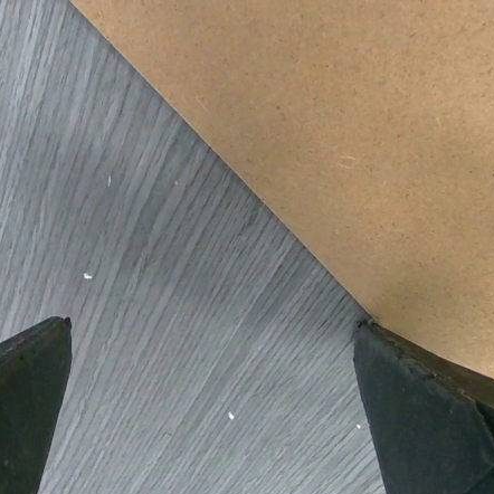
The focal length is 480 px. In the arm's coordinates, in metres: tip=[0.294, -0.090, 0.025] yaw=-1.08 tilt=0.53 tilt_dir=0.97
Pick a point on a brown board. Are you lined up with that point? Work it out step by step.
Brown board: at (456, 136)
Spot straight below the gripper: (223, 311)
Error right in the picture ≈ 0.062 m
Error up in the picture ≈ 0.058 m
Picture right, in the arm's axes = (cos(yaw), sin(yaw)) = (cos(-1.08), sin(-1.08)) = (0.471, -0.882)
Picture up, in the arm's axes = (-sin(yaw), cos(yaw)) = (0.882, 0.471)
Move = error right * picture right + error up * picture up = 0.062 * (0.471, -0.882) + 0.058 * (0.882, 0.471) = (0.080, -0.027) m
New position = tip + move = (0.294, -0.090) + (0.080, -0.027) = (0.374, -0.117) m
Distance to move = sqrt(0.080^2 + (-0.027)^2) = 0.084 m
Lined up (within 0.02 m)? 0.084 >= 0.02, so no
